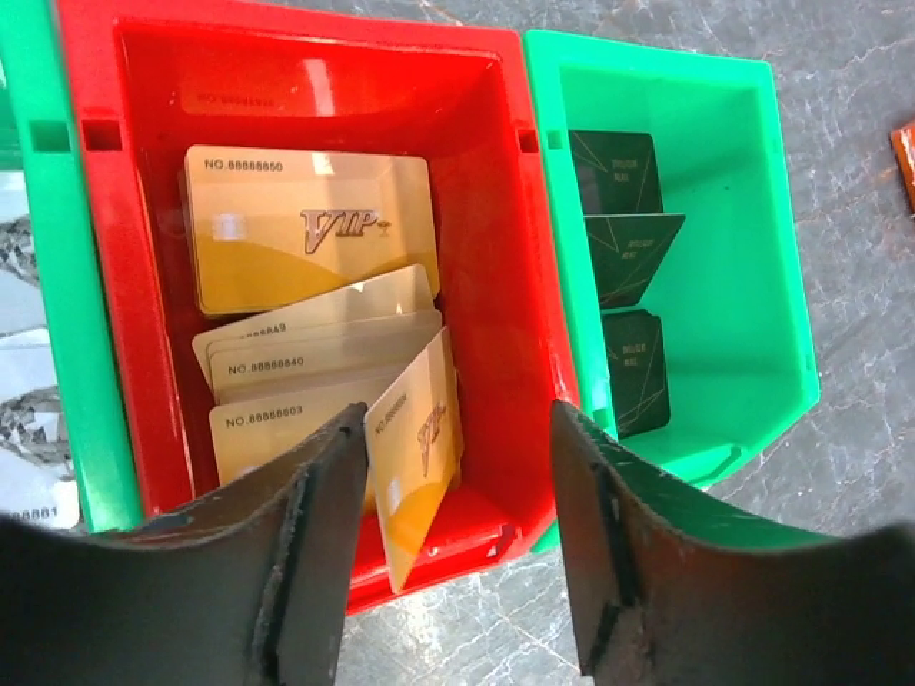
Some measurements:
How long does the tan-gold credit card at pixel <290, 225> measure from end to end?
Roughly 86 millimeters.
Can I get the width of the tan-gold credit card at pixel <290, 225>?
Roughly 51 millimeters.
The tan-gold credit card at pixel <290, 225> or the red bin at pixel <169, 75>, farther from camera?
The tan-gold credit card.
